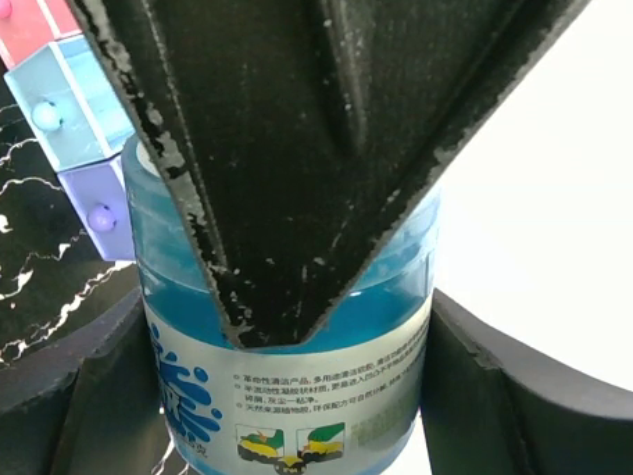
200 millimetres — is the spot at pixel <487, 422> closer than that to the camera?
yes
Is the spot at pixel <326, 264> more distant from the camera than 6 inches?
no
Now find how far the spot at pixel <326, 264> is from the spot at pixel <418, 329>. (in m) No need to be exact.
0.04
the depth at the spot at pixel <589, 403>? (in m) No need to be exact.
0.07
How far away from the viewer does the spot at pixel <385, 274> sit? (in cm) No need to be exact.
9
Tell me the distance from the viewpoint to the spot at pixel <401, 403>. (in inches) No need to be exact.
4
